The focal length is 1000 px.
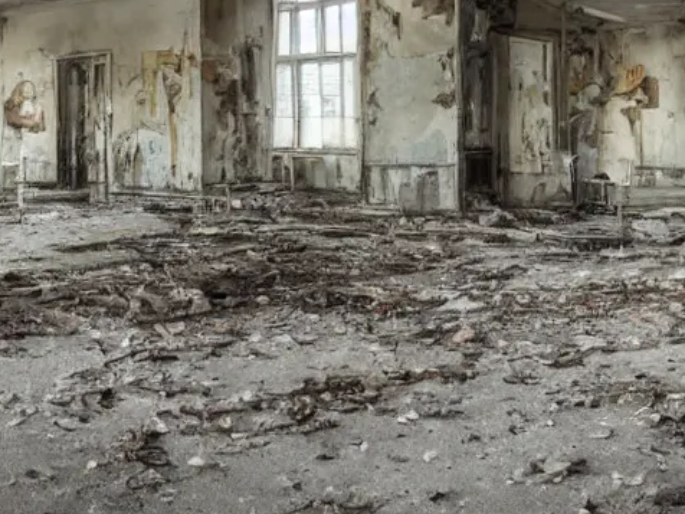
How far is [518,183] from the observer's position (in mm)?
12976

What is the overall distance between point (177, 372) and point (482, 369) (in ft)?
4.19

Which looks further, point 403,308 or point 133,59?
point 133,59

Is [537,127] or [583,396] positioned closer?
[583,396]

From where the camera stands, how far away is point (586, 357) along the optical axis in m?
4.54

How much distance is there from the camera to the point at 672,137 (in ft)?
48.2

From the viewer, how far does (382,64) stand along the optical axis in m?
11.0

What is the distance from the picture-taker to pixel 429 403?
147 inches

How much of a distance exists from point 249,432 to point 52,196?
1054 cm

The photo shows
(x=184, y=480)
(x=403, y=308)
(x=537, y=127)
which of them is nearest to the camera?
(x=184, y=480)

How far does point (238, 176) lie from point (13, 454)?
10778mm

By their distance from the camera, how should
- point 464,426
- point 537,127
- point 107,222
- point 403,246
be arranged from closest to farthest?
point 464,426 < point 403,246 < point 107,222 < point 537,127

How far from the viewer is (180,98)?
1325 centimetres

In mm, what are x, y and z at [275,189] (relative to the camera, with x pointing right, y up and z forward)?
(-902, 892, 13192)

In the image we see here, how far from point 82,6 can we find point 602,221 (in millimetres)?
7574

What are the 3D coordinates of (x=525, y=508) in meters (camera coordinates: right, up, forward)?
(0.48, -0.67, 2.75)

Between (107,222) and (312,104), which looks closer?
(107,222)

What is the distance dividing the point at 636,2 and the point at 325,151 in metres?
4.45

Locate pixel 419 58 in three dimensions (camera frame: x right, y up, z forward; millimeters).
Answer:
(795, 2111, 10766)

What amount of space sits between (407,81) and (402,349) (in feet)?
21.8

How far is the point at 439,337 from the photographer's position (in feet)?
16.1

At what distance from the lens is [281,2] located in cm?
1473

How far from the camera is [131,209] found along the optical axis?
12008 mm
